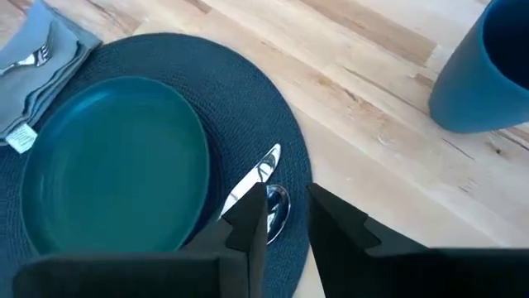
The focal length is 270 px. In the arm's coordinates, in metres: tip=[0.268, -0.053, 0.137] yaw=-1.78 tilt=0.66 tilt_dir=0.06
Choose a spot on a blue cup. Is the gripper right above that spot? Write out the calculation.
Blue cup: at (488, 70)
Spot straight below the gripper: (305, 212)
Gap right in the picture ≈ 0.111 m
Gap up in the picture ≈ 0.074 m
Picture right, in the arm's axes = (cos(yaw), sin(yaw)) = (cos(-1.78), sin(-1.78)) = (-0.208, -0.978)
Picture up, in the arm's axes = (-sin(yaw), cos(yaw)) = (0.978, -0.208)
Move = gap right × picture right + gap up × picture up = 0.111 × (-0.208, -0.978) + 0.074 × (0.978, -0.208) = (0.049, -0.124) m
Target = tip + move = (0.268, -0.053) + (0.049, -0.124) = (0.317, -0.177) m
Length of the move = √(0.049² + (-0.124)²) = 0.133 m
Lined up (within 0.02 m)? 0.133 ≥ 0.02, so no
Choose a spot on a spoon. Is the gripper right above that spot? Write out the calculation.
Spoon: at (274, 203)
Spot straight below the gripper: (305, 212)
Gap right in the picture ≈ -0.023 m
Gap up in the picture ≈ 0.007 m
Picture right, in the arm's axes = (cos(yaw), sin(yaw)) = (cos(-1.78), sin(-1.78)) = (-0.208, -0.978)
Picture up, in the arm's axes = (-sin(yaw), cos(yaw)) = (0.978, -0.208)
Move = gap right × picture right + gap up × picture up = -0.023 × (-0.208, -0.978) + 0.007 × (0.978, -0.208) = (0.012, 0.021) m
Target = tip + move = (0.268, -0.053) + (0.012, 0.021) = (0.280, -0.032) m
Length of the move = √(0.012² + 0.021²) = 0.024 m
Lined up (within 0.02 m)? 0.024 ≥ 0.02, so no
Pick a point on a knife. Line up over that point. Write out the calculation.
Knife: at (251, 175)
Spot straight below the gripper: (305, 212)
Gap right in the picture ≈ -0.049 m
Gap up in the picture ≈ 0.036 m
Picture right, in the arm's axes = (cos(yaw), sin(yaw)) = (cos(-1.78), sin(-1.78)) = (-0.208, -0.978)
Picture up, in the arm's axes = (-sin(yaw), cos(yaw)) = (0.978, -0.208)
Move = gap right × picture right + gap up × picture up = -0.049 × (-0.208, -0.978) + 0.036 × (0.978, -0.208) = (0.045, 0.040) m
Target = tip + move = (0.268, -0.053) + (0.045, 0.040) = (0.313, -0.013) m
Length of the move = √(0.045² + 0.040²) = 0.060 m
Lined up before moving (within 0.02 m)? 0.060 ≥ 0.02, so no
